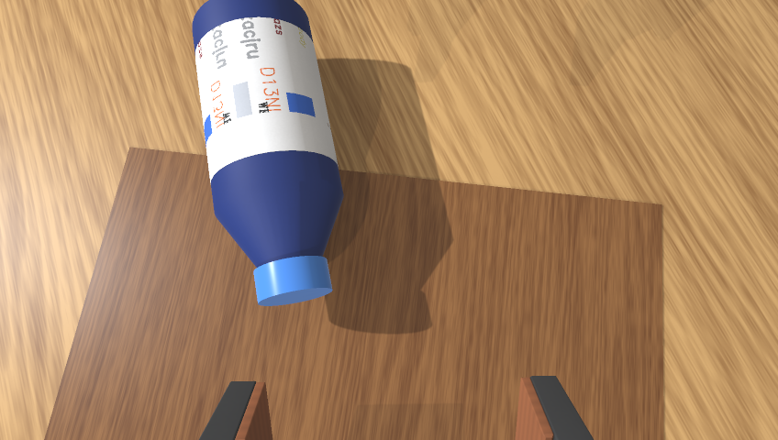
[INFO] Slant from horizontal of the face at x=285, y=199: 33 degrees
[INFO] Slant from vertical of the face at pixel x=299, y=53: 37 degrees
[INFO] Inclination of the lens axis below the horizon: 74 degrees
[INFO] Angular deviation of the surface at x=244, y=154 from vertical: 79 degrees
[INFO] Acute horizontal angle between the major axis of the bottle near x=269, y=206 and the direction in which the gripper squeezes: 79 degrees
